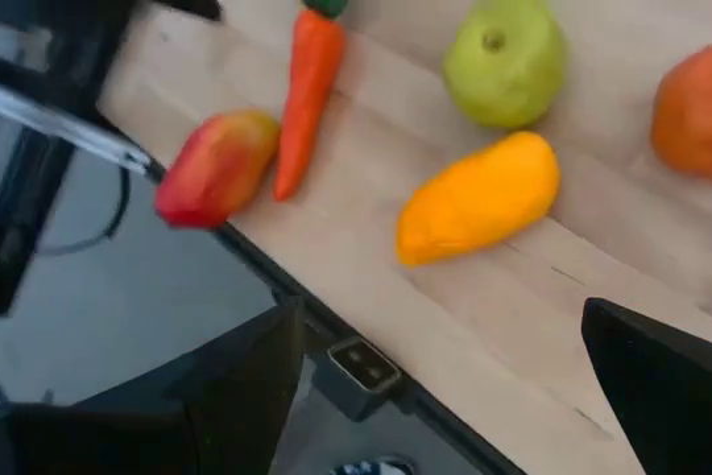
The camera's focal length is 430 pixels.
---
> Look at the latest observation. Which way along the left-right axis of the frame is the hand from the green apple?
Left
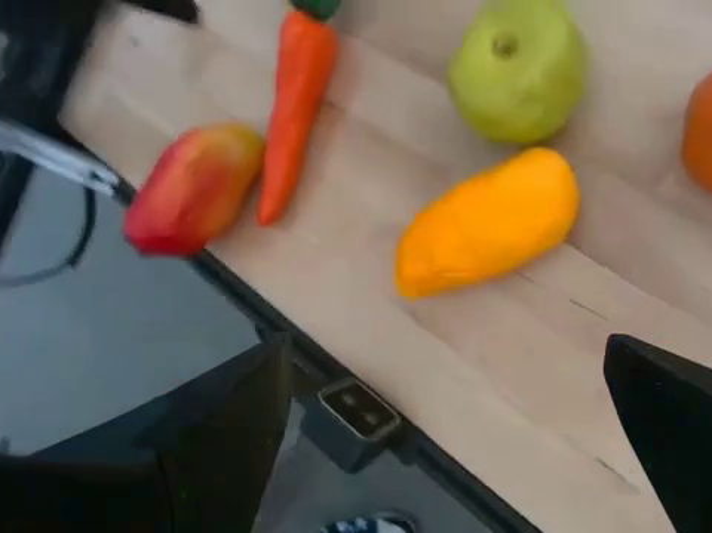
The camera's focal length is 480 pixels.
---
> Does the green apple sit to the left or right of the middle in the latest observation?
Right
